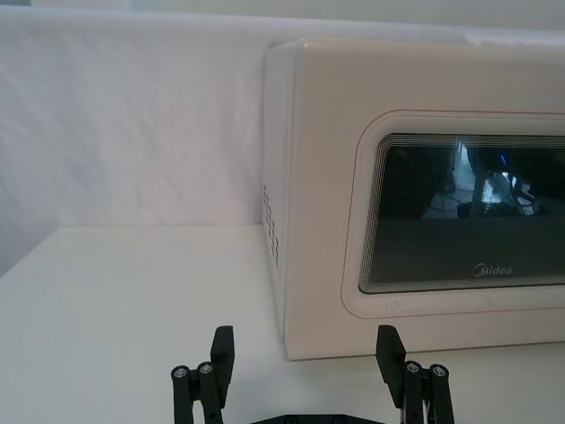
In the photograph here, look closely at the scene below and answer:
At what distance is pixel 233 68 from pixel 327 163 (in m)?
0.311

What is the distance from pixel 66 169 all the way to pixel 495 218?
52.6cm

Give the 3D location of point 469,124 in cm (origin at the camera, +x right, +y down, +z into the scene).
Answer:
(12.0, -5.6, 23.4)

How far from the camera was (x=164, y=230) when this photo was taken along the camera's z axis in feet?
1.792

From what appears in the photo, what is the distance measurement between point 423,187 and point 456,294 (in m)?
0.101

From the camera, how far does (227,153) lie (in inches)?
20.90

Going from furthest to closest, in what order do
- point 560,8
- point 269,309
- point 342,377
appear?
point 560,8
point 269,309
point 342,377

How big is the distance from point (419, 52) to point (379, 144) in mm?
57

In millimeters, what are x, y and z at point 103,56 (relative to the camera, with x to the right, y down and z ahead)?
(-226, -197, 463)

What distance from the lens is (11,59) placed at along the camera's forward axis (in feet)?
1.490

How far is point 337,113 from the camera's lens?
22.0 centimetres

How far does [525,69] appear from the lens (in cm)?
22.3

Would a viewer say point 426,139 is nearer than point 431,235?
Yes

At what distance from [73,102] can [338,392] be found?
469 millimetres

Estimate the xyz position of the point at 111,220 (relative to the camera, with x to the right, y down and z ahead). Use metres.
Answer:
(-0.255, 0.013, 0.551)

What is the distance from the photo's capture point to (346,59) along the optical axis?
0.207 metres

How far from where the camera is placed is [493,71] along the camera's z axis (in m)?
0.221

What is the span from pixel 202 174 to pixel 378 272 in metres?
0.339

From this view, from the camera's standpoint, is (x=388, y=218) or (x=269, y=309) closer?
(x=388, y=218)

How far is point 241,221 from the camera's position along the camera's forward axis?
0.575 meters

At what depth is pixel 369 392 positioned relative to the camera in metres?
0.296

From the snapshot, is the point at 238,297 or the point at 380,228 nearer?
the point at 380,228

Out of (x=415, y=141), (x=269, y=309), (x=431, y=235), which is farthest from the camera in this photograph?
(x=269, y=309)
